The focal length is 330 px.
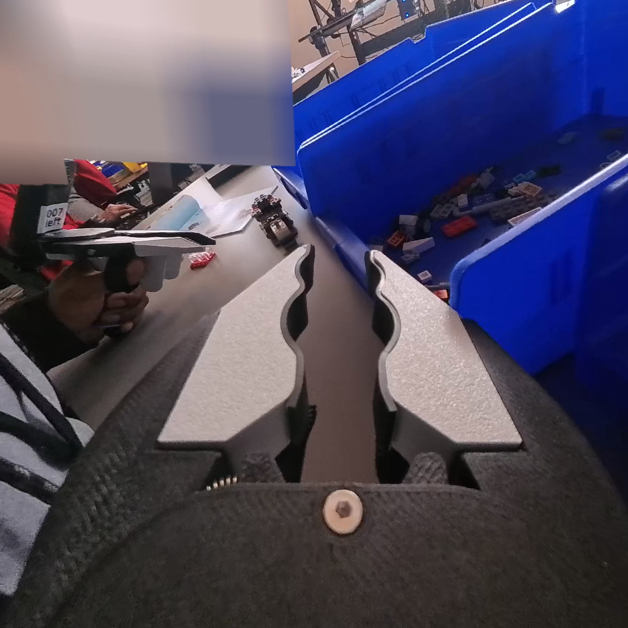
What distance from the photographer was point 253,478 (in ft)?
0.202

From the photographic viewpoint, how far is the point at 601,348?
4.32 inches

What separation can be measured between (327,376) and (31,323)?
12.99 inches

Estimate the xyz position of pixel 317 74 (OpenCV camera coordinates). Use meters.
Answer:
(0.025, -1.224, 1.587)

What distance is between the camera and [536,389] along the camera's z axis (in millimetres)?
73

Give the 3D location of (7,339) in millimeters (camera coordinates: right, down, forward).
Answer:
(-213, 16, 259)

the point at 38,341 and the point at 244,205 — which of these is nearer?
the point at 38,341

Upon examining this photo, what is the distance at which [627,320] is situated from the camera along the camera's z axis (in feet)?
0.358

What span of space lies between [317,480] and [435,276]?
5.99 inches

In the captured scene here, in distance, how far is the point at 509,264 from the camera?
99 millimetres

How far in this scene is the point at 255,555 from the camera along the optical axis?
50 millimetres

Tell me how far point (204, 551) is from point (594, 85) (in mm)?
417

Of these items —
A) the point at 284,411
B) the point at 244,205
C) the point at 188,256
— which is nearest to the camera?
the point at 284,411

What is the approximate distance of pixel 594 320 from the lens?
107 millimetres

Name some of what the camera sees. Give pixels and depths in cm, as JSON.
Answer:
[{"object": "model", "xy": [275, 216], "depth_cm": 41.3}]

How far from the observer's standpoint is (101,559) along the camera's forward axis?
0.180 feet

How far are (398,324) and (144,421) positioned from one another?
0.207 ft

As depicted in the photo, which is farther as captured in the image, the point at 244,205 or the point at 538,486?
the point at 244,205
